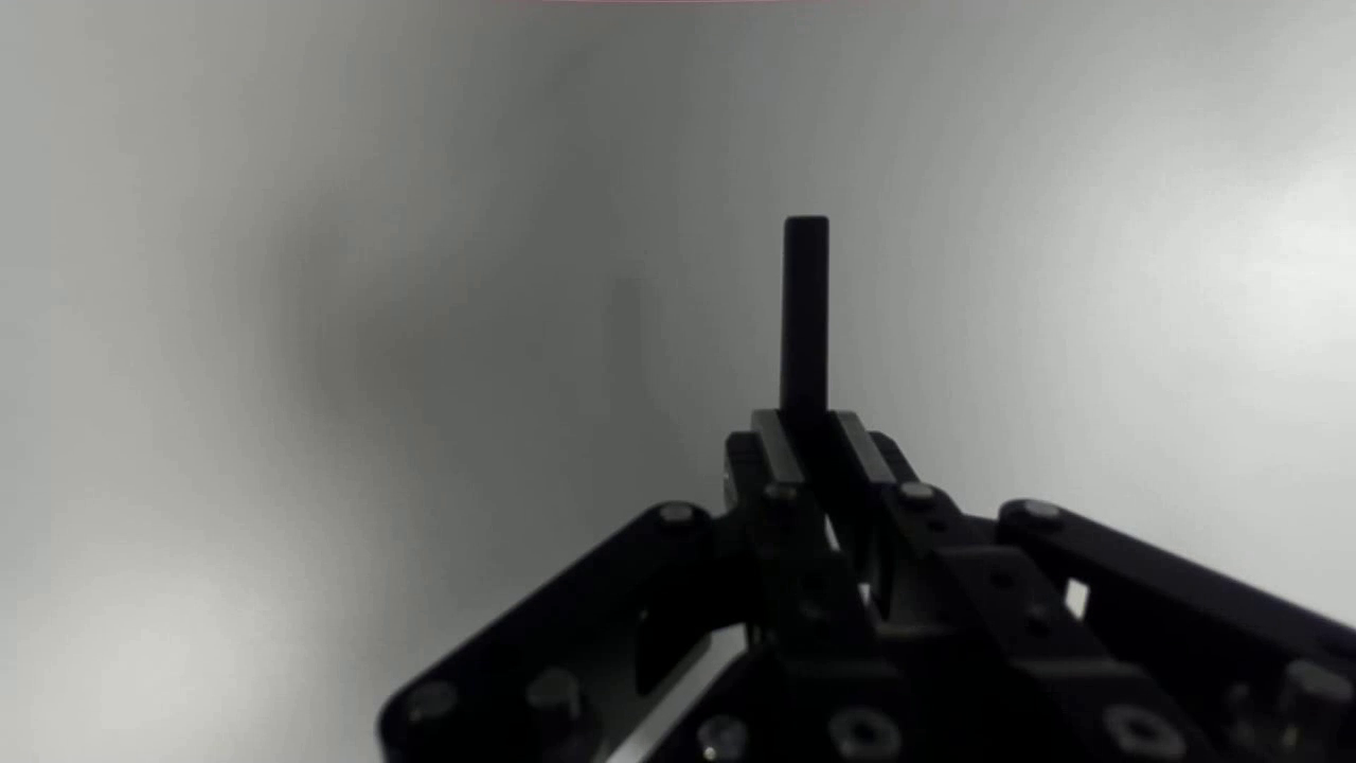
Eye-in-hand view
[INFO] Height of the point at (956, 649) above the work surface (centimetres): 17
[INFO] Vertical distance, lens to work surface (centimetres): 26
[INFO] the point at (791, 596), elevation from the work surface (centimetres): 17
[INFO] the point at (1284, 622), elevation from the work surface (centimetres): 15
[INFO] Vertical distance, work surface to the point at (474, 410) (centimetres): 0
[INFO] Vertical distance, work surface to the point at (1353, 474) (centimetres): 0
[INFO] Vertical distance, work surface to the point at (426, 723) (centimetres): 19
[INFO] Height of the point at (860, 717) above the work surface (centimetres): 19
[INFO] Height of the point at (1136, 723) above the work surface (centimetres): 18
